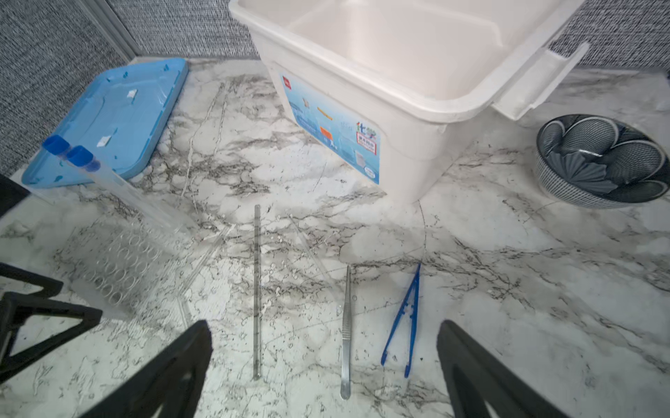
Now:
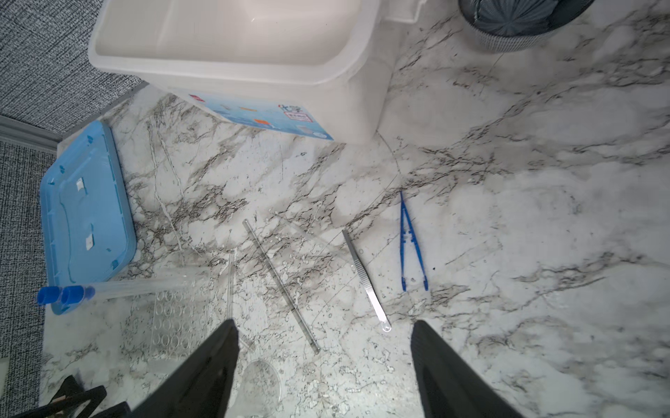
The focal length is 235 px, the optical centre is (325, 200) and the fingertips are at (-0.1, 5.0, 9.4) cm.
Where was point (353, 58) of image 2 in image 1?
[466, 107]
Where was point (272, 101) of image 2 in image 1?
[355, 116]
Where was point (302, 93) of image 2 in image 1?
[392, 118]
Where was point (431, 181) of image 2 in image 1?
[451, 271]
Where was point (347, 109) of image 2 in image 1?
[419, 156]
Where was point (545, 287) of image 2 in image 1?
out of view
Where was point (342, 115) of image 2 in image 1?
[409, 160]
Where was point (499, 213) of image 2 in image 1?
[509, 340]
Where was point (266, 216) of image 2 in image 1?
[279, 213]
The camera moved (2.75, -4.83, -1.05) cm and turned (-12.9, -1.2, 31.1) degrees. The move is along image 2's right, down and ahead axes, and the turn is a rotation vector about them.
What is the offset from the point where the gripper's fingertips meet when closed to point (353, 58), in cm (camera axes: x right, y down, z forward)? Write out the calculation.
Match in image 1: (466, 107)
Lens distortion: small
With the camera's turn undone = (466, 107) rotated by (12.9, 1.2, -31.1) degrees = (400, -37)
Shift in y = -37 - 58 = -95 px
Pixels from centre = -37 - 200 = -237 px
Depth = (focal length * move down - pixels from centre * move ahead) / shift = (235 * (-4.83) - (-237) * (-1.05)) / (-95) = (-1135.05 - 248.85) / (-95) = -1383.9 / (-95) = 14.6 cm
Right of the camera: about 1.8 cm
Down from the camera: about -8.3 cm
Offset = (right, down, depth) - fingertips = (1.8, -8.3, 14.6) - (-0.1, 5.0, 9.4) = (1.9, -13.3, 5.2) cm
Between the fingers? no
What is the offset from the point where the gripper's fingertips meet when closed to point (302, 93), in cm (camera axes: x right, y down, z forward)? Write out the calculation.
Match in image 1: (392, 118)
Lens distortion: small
With the camera's turn undone = (392, 118) rotated by (12.9, 1.2, -31.1) degrees = (332, 26)
Shift in y = 26 - 93 = -67 px
Pixels from centre = 26 - 200 = -174 px
Depth = (focal length * move down - pixels from centre * move ahead) / shift = (235 * (-4.83) - (-174) * (-1.05)) / (-67) = (-1135.05 - 182.7) / (-67) = -1317.75 / (-67) = 19.7 cm
Right of the camera: about -1.9 cm
Down from the camera: about -8.4 cm
Offset = (right, down, depth) - fingertips = (-1.9, -8.4, 19.7) - (-0.1, 5.0, 9.4) = (-1.8, -13.4, 10.3) cm
Between the fingers? no
